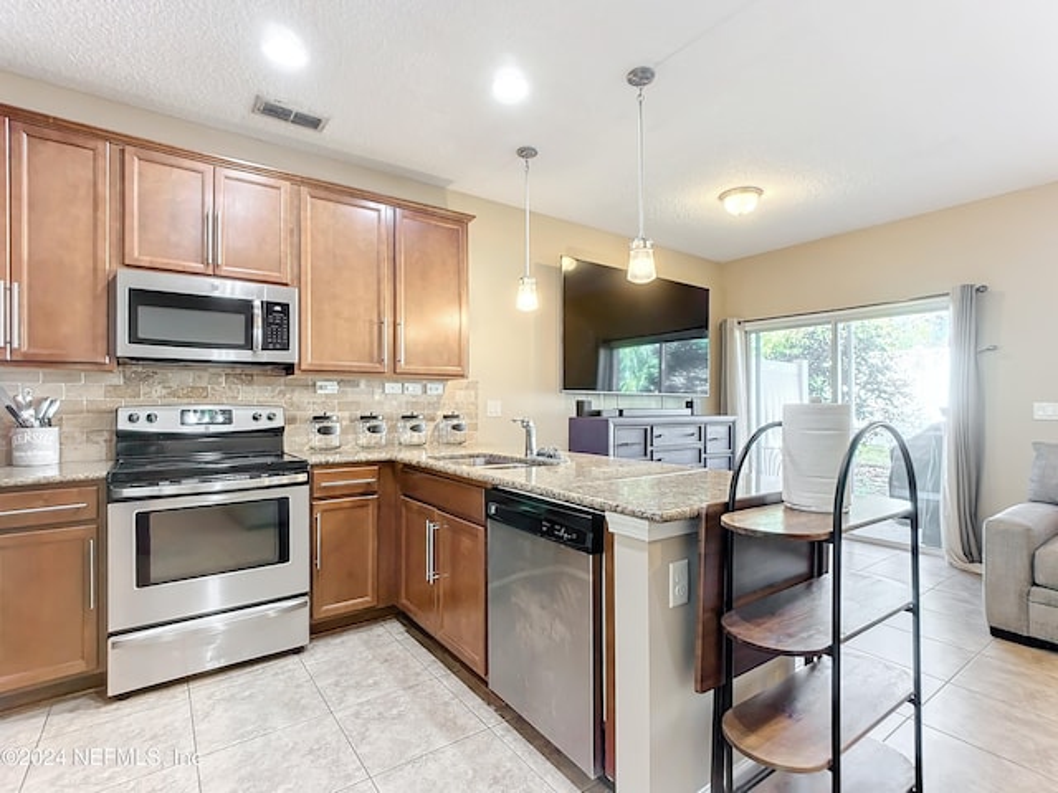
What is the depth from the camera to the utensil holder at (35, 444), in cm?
236.5
